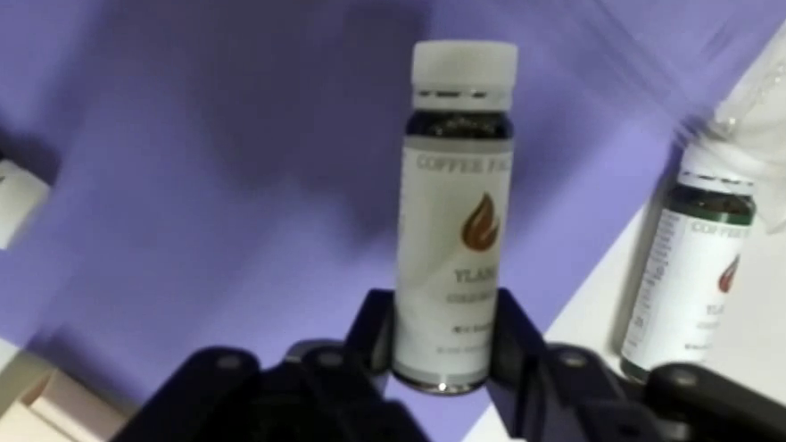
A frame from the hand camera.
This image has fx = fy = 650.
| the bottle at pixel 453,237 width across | 23 mm |
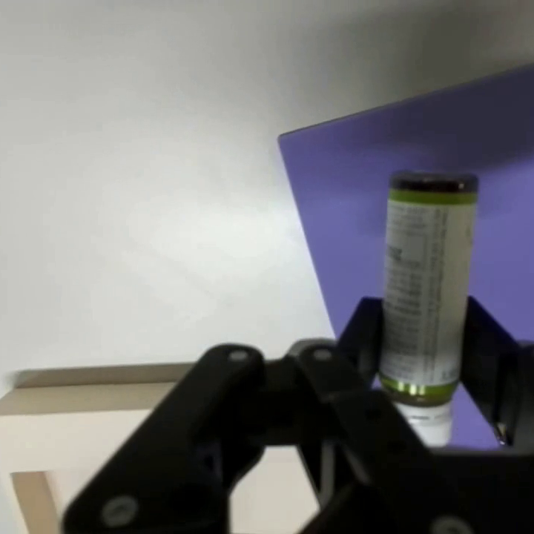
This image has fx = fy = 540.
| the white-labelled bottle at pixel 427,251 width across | 23 mm |
